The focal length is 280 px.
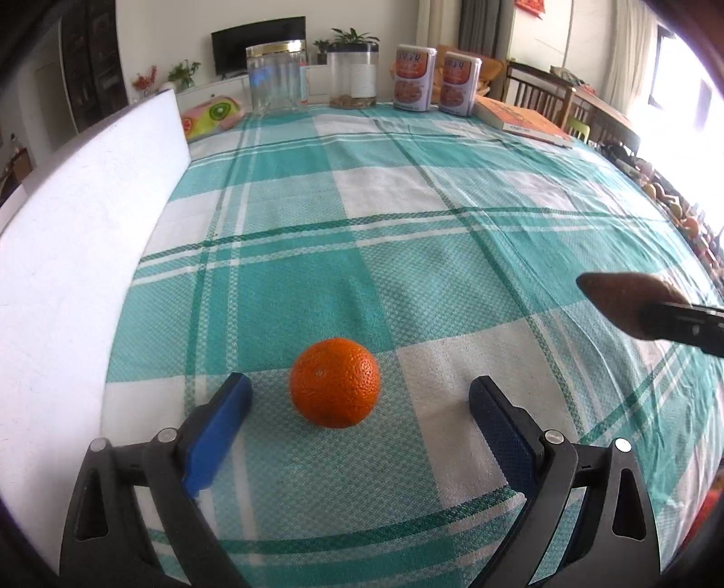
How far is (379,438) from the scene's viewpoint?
101 millimetres

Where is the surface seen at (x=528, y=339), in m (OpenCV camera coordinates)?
(0.091, 0.021, 0.129)

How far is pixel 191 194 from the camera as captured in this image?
0.211 m

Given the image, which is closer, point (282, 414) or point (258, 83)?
point (282, 414)

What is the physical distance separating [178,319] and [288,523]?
116 millimetres

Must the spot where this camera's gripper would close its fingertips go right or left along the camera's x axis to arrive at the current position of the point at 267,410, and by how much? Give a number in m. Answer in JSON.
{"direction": "left", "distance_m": 0.038}

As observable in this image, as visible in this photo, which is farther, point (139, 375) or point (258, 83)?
point (258, 83)

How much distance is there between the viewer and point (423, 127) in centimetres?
32.4

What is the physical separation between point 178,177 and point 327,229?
195mm

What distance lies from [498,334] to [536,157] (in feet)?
1.101

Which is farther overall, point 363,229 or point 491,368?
point 363,229

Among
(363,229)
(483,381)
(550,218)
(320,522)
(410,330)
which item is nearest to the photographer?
(320,522)

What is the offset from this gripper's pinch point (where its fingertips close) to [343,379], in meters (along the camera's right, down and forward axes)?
(-0.005, -0.007, -0.038)

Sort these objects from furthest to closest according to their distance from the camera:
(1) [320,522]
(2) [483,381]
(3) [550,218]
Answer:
1. (3) [550,218]
2. (2) [483,381]
3. (1) [320,522]

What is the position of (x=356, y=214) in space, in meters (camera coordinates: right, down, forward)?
(-0.002, -0.059, 0.187)

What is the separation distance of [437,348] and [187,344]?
0.125m

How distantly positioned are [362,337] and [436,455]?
0.206ft

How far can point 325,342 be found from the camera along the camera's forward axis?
0.340 ft

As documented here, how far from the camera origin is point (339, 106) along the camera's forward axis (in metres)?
0.370

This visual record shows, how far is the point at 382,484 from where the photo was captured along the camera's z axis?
90 mm

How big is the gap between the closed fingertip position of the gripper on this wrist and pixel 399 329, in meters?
0.028

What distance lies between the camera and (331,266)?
0.513 ft

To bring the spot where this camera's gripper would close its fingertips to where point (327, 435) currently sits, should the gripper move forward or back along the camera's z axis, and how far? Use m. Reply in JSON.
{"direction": "back", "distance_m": 0.029}

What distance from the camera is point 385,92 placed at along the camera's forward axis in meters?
0.383

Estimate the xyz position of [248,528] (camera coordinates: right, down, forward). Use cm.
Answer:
(-4.3, 8.9, 7.5)

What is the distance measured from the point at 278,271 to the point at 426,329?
87 mm

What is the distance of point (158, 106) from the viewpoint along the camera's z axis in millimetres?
162
